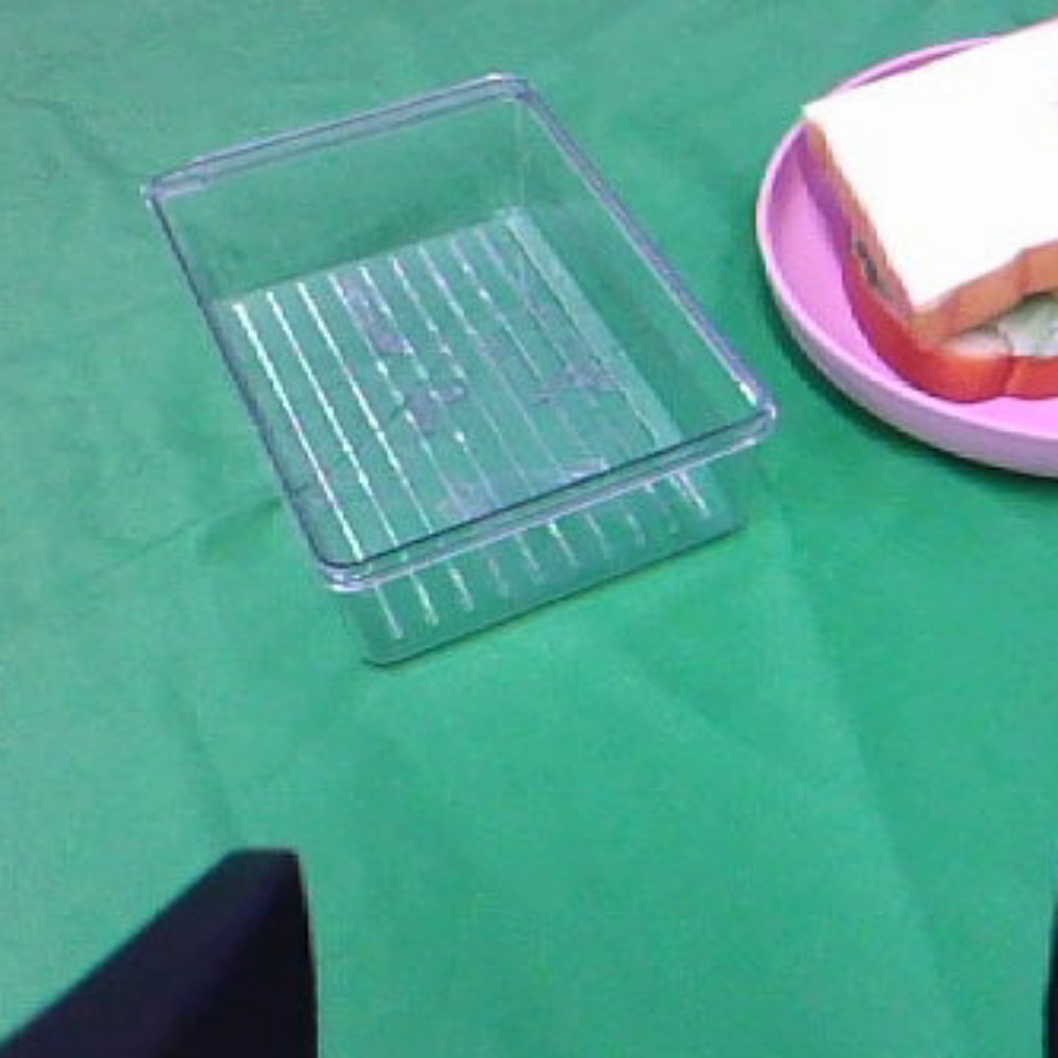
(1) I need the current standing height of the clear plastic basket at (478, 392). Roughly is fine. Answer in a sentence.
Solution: It stands 47 mm high.
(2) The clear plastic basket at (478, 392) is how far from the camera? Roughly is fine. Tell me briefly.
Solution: Maybe 509 mm.
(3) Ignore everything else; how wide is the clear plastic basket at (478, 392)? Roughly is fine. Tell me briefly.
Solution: About 138 mm.
